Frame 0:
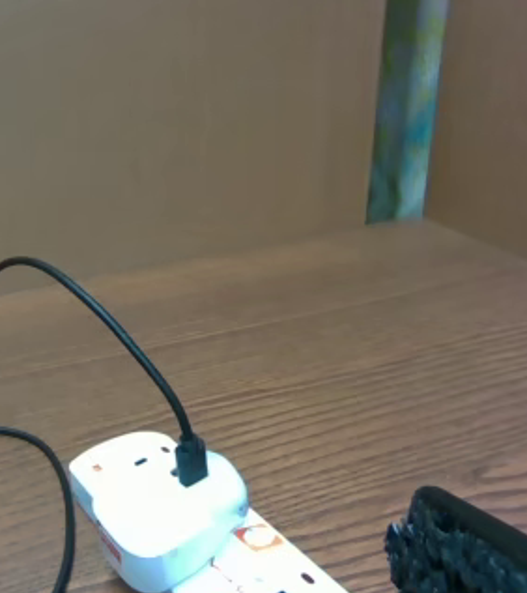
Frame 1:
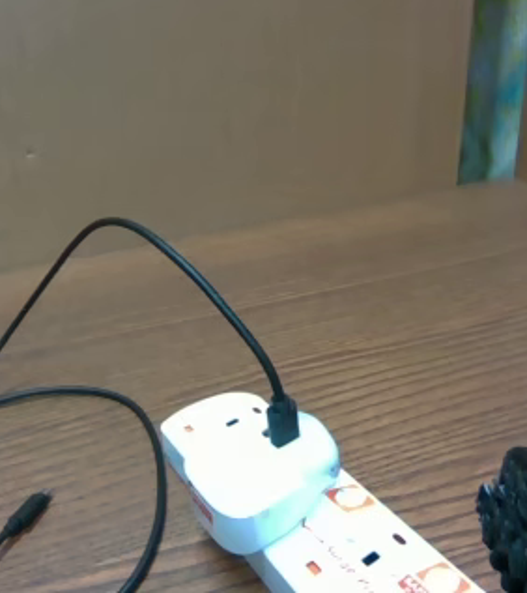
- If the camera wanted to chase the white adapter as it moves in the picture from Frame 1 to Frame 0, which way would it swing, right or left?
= left
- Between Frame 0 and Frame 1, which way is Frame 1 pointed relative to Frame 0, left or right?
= left
